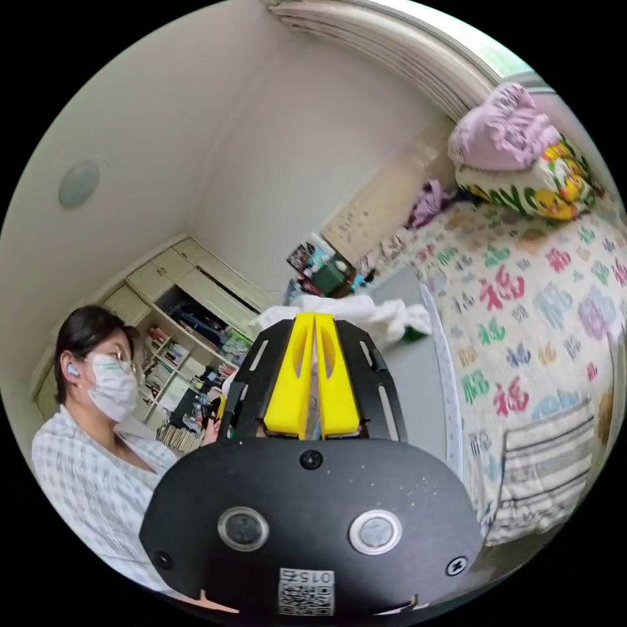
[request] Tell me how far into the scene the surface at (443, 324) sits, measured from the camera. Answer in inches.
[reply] The surface at (443, 324) has a depth from the camera of 28.6 in.
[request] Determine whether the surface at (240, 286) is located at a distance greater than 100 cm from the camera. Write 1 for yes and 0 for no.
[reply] 1
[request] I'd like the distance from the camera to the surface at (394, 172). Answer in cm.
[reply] The surface at (394, 172) is at a depth of 138.8 cm.
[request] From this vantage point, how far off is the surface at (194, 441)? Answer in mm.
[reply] From the viewpoint of this photo, the surface at (194, 441) is 1554 mm away.
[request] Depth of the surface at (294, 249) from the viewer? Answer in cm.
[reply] Seen from the camera, the surface at (294, 249) lies at a depth of 232.5 cm.
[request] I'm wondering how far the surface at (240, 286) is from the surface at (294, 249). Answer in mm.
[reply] As the crow flies, the surface at (294, 249) to the surface at (240, 286) is 1047 mm.
